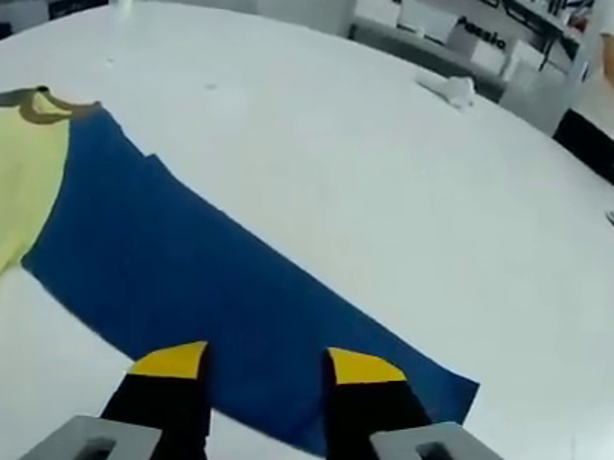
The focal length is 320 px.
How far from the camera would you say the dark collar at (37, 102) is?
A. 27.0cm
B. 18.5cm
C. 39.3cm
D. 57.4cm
A. 27.0cm

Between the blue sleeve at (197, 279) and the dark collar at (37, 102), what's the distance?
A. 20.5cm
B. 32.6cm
B. 32.6cm

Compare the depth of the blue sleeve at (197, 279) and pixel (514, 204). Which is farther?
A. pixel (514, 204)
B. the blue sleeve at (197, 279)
A. pixel (514, 204)

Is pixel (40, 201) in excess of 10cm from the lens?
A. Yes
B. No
A. Yes

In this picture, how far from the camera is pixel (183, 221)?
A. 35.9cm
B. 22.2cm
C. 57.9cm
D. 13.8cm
B. 22.2cm

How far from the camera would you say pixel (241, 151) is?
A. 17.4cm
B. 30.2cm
B. 30.2cm

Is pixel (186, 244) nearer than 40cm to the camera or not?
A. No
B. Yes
B. Yes

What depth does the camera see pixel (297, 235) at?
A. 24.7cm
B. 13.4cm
A. 24.7cm

